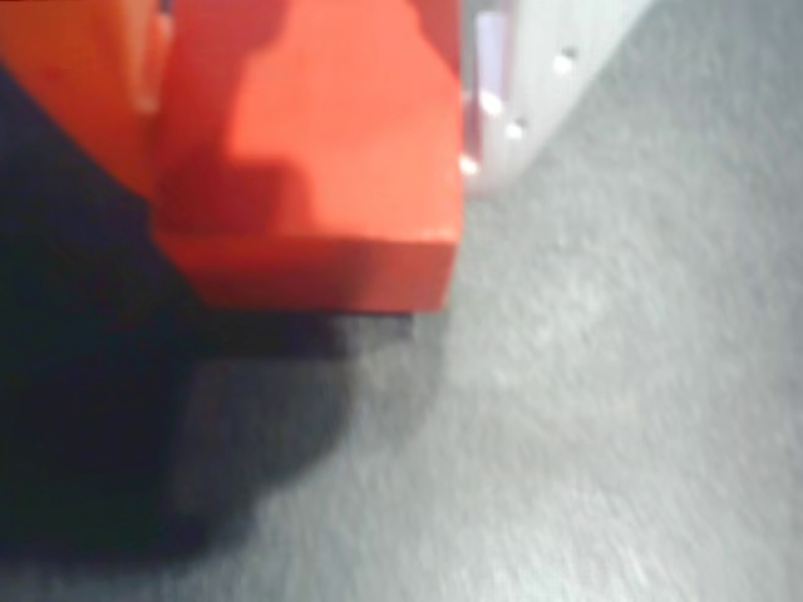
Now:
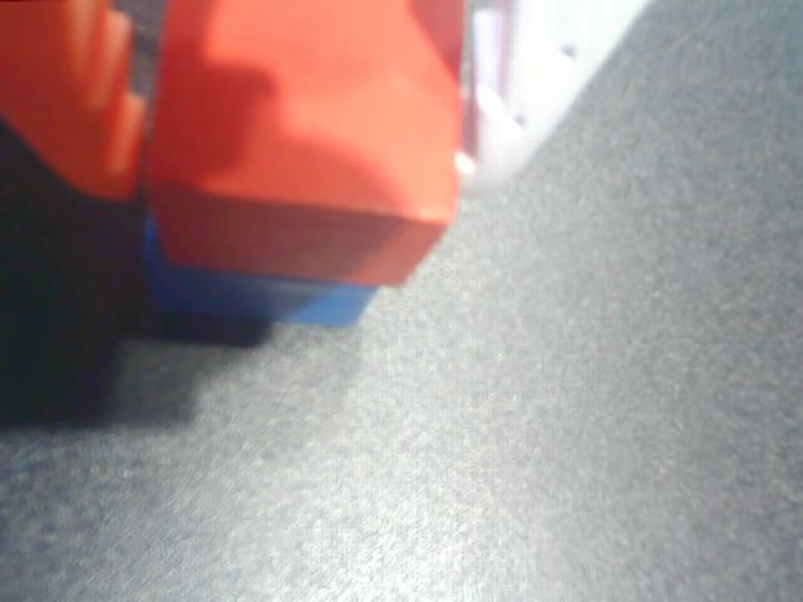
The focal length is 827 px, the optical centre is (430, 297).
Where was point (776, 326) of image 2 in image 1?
out of view
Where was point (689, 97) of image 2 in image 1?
out of view
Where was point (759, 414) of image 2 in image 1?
out of view
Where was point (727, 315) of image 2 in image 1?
out of view
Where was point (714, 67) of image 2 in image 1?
out of view
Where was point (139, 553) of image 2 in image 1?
out of view
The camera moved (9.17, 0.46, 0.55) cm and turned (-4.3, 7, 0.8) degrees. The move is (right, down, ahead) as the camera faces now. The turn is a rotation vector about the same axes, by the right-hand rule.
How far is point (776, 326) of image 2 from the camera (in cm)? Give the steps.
Match in image 1: out of view, so can't triangulate
Depth by eye ~ 8.7 cm
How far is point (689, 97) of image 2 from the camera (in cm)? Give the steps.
Match in image 1: out of view, so can't triangulate
Depth by eye ~ 9.2 cm
